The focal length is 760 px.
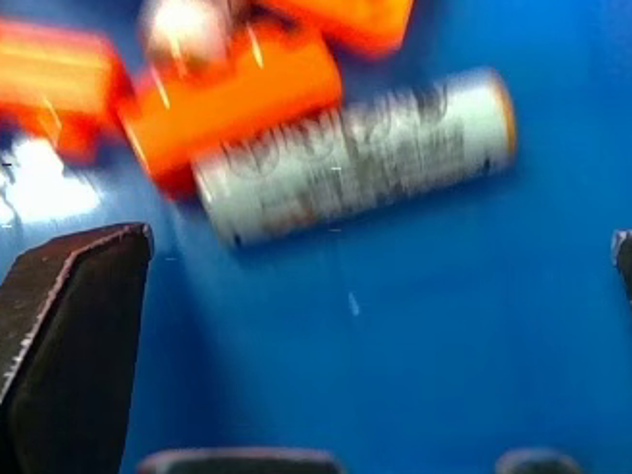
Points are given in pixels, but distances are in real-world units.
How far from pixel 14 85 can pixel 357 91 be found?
1.96 inches

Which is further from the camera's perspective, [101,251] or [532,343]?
[532,343]

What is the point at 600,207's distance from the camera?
11.6cm

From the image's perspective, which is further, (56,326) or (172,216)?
(172,216)

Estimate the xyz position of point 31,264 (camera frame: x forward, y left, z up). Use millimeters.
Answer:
(79, 29, -3)

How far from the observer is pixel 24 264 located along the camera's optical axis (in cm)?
7.9

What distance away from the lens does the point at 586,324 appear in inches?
4.40

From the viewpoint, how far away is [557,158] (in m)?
0.117

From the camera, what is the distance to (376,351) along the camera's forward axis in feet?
0.363

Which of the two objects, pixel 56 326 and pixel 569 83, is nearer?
pixel 56 326

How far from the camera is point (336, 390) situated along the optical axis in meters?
0.110

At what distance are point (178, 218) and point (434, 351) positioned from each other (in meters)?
0.043

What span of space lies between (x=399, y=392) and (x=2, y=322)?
5.9cm

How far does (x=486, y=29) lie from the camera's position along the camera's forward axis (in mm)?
122

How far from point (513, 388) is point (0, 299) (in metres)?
0.071

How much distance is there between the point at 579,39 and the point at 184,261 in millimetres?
72

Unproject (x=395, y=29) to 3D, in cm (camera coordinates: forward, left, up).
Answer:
(11.0, -1.2, 3.0)

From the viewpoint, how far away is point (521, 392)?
10.9 cm

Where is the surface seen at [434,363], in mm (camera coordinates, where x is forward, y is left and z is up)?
(110, -17, -18)

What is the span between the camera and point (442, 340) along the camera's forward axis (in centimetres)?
11.1

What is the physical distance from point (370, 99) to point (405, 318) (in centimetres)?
3.4
